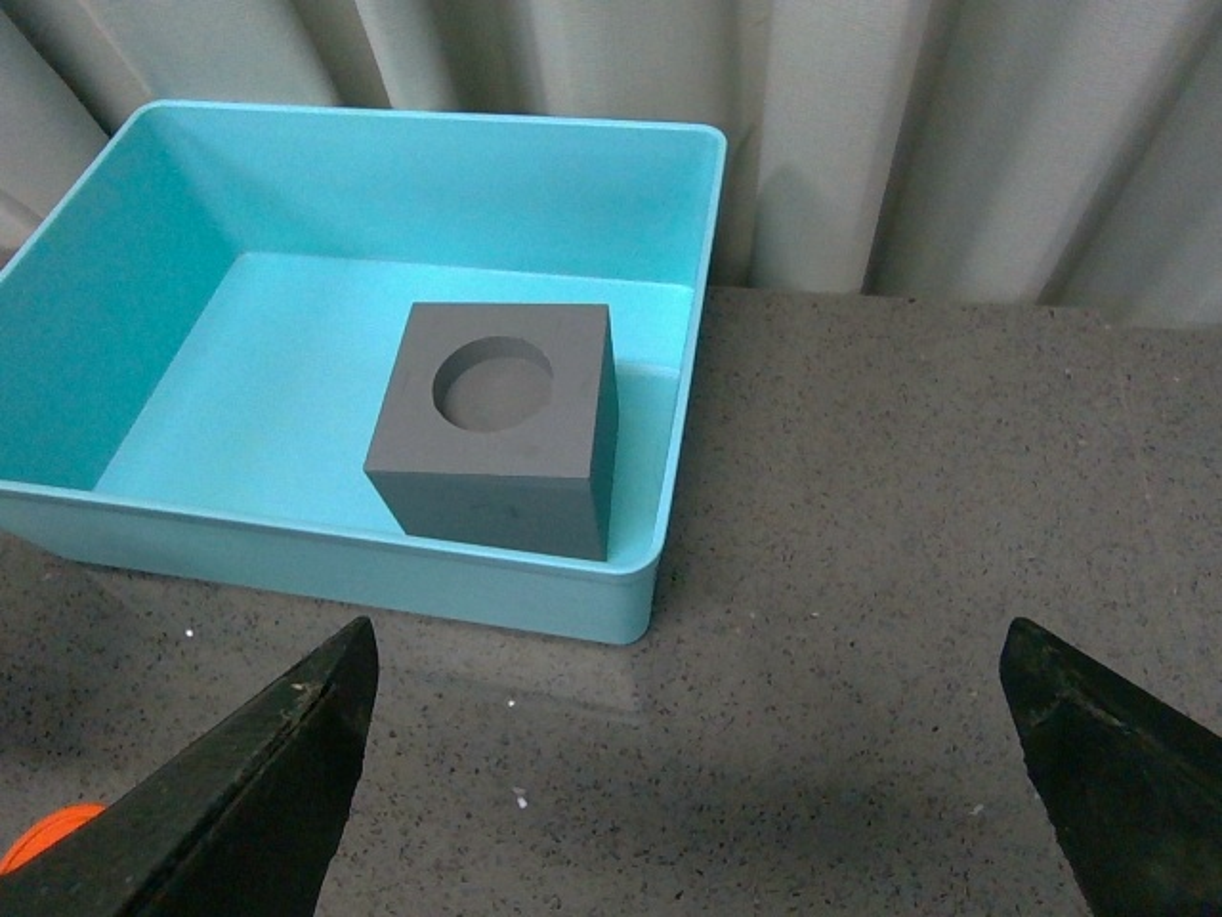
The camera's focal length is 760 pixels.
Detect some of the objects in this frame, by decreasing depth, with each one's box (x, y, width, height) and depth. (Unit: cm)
- blue plastic bin: [0, 101, 724, 543], 44.6 cm
- gray block: [365, 304, 254, 256], 31.2 cm

